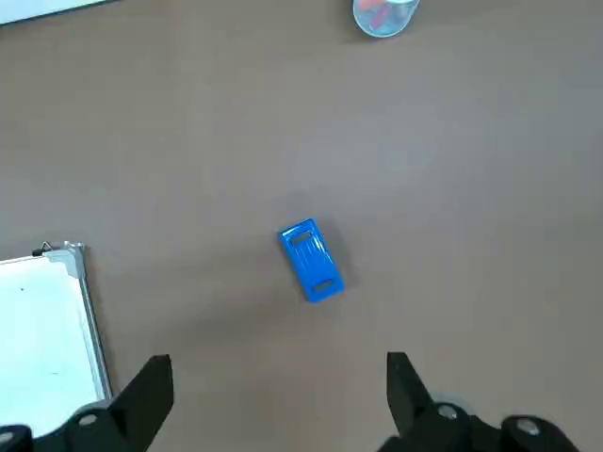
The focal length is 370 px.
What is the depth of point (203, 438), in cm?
55.1
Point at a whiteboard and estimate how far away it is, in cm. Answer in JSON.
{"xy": [53, 374], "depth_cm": 54.1}
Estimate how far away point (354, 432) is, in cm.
53.8
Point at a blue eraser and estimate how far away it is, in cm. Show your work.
Location: (302, 240)
Edges: (295, 225), (328, 296)
Span in the image = sqrt((328 - 295)^2 + (296 - 225)^2) = 78 px
Real span: about 10.6 cm
Distance = focal length * real span / span in the image = 370 * 10.6 / 78 = 50.3 cm
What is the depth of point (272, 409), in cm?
54.3
